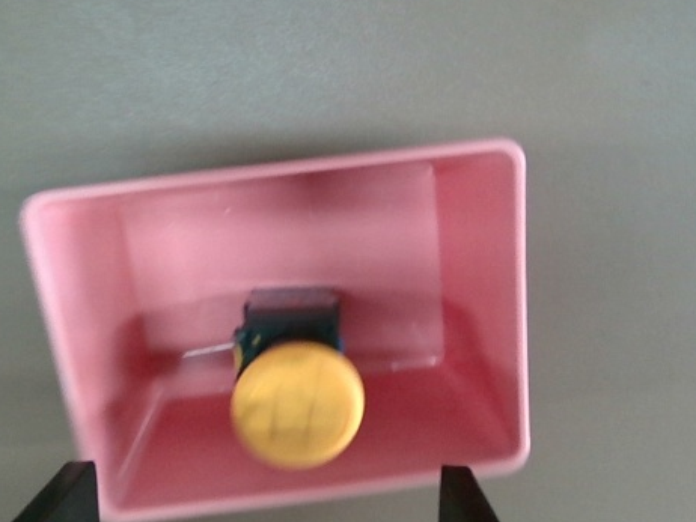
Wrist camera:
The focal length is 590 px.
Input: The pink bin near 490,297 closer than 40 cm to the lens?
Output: Yes
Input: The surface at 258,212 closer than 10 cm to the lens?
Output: No
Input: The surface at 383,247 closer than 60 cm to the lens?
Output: Yes
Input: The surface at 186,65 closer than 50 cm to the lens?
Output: Yes
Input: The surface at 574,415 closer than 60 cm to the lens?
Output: Yes
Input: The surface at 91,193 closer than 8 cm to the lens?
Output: No
